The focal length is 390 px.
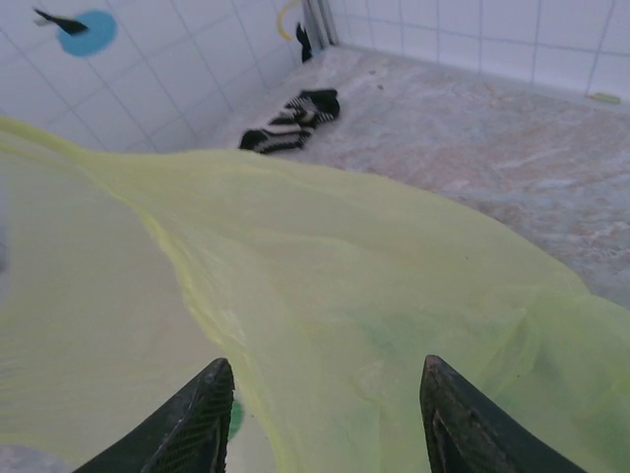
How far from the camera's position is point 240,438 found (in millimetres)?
300

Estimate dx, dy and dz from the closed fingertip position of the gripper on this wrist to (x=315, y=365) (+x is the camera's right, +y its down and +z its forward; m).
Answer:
(-0.005, 0.069, 0.216)

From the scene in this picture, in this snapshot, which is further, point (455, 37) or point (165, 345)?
point (455, 37)

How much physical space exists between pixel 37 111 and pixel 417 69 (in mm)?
561

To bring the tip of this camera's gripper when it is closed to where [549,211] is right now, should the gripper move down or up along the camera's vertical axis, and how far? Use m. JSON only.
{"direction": "up", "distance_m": 0.059}

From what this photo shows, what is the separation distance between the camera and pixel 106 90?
589 millimetres

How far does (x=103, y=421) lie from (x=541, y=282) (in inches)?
15.64

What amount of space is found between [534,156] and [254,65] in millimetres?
525

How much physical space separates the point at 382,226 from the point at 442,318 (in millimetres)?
113

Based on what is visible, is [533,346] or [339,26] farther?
[339,26]

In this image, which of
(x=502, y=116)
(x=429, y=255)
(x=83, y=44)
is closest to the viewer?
(x=429, y=255)

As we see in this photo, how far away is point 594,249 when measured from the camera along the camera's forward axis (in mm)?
317

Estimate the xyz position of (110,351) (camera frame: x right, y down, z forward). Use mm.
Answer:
(-215, 118, 395)

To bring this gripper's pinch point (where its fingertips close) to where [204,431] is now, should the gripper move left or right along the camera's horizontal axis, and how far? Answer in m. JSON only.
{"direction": "left", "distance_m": 0.025}

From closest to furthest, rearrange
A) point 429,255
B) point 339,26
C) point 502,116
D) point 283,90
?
point 429,255 → point 502,116 → point 283,90 → point 339,26

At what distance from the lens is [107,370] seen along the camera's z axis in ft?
1.249

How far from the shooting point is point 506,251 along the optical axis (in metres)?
0.335

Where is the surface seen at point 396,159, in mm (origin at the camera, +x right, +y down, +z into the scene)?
(93, -94, 464)

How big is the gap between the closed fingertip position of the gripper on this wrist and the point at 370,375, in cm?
21.8

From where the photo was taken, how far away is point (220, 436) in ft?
0.283

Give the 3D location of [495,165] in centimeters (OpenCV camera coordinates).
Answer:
(18.9, -7.7, 41.0)

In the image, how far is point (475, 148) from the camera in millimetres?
435

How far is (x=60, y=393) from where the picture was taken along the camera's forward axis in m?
0.372

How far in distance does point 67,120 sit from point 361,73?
18.15 inches

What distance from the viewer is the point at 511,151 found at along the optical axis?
417mm

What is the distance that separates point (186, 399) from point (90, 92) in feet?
2.129
